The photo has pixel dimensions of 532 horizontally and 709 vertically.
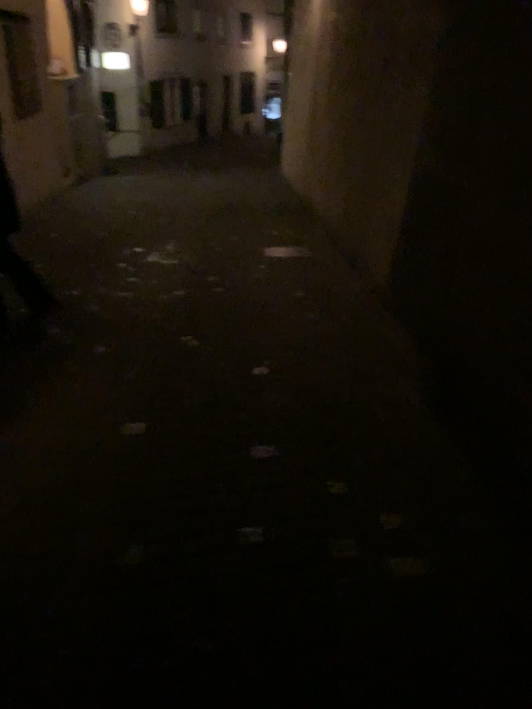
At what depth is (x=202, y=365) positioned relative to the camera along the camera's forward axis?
11.3ft

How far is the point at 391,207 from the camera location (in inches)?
162

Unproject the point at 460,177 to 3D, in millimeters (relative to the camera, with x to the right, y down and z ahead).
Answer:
(831, -722, 2510)

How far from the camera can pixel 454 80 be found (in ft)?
9.13

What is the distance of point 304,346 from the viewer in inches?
146

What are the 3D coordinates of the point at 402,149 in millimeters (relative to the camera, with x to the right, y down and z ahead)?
(924, -1332, 3979)

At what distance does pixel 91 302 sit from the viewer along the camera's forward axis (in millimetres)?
4617

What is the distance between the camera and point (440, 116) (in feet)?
9.92

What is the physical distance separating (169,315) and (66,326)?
724 millimetres

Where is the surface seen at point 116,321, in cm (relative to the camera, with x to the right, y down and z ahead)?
(-106, -18, 420)

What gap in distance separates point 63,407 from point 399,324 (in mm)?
2154

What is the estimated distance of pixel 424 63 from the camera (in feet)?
11.5

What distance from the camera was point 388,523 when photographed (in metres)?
2.05

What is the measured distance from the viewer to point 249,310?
4438 mm
